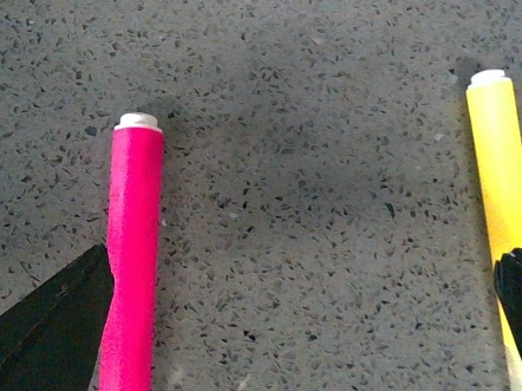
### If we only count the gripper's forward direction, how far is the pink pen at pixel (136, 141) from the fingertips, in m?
0.050 m.

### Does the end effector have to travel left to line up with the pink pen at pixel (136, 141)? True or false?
True.

